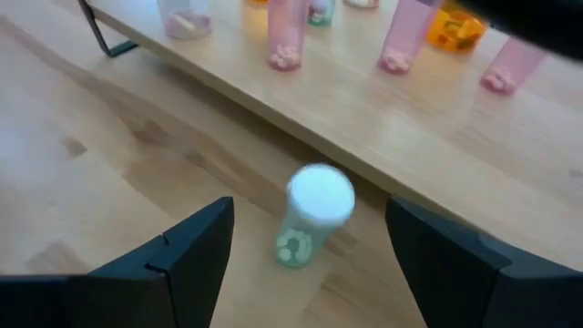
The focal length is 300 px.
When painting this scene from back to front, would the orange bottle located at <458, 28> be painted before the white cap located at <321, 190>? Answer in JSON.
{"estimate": "yes"}
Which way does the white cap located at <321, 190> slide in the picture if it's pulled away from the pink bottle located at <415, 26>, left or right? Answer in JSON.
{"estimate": "left"}
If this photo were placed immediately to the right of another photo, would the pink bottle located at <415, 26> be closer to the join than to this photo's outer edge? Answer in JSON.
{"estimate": "no"}
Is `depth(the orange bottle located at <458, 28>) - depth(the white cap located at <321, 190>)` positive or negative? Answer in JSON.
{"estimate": "positive"}
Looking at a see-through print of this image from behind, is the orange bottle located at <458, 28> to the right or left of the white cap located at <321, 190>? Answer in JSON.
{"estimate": "left"}
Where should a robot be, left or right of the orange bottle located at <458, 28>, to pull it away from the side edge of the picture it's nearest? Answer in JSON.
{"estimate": "left"}
